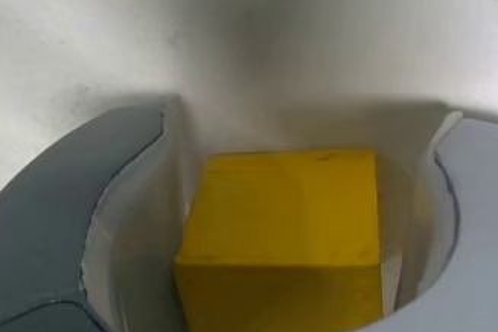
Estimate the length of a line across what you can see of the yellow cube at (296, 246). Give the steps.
True span ≈ 4.0 cm
Opposite edges: (179, 251), (381, 243)
Span in the image = √((381 − 179)² + (251 − 243)²) = 202 px
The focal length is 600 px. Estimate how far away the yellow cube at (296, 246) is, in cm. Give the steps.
Depth = focal length × true span ÷ span in the image = 600 × 4.0 ÷ 202 = 11.9 cm
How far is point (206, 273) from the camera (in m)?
0.120
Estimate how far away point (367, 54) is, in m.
0.126
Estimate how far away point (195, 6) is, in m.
0.129
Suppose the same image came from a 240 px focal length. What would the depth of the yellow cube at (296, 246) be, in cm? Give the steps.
Depth = focal length × true span ÷ span in the image = 240 × 4.0 ÷ 202 = 4.8 cm
